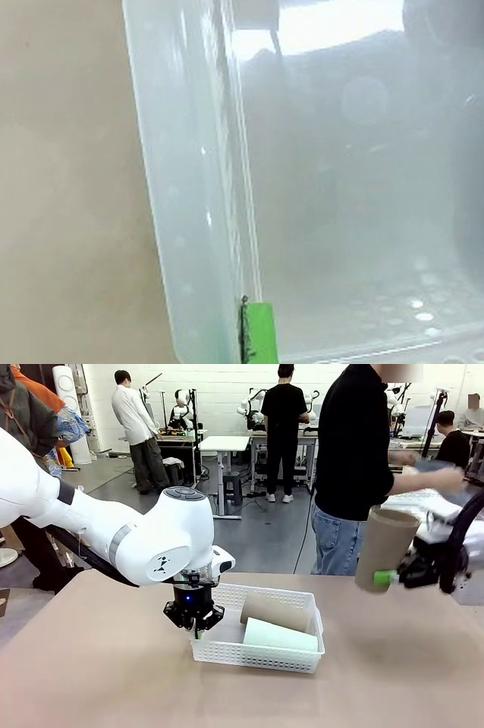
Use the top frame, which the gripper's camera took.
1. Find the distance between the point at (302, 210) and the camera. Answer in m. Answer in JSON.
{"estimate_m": 0.202}
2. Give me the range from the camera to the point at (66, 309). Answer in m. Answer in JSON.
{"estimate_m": 0.213}
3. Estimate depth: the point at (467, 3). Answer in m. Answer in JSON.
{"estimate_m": 0.184}
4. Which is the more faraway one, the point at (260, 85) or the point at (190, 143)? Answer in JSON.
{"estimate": "point at (260, 85)"}
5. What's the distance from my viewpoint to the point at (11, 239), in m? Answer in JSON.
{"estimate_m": 0.205}
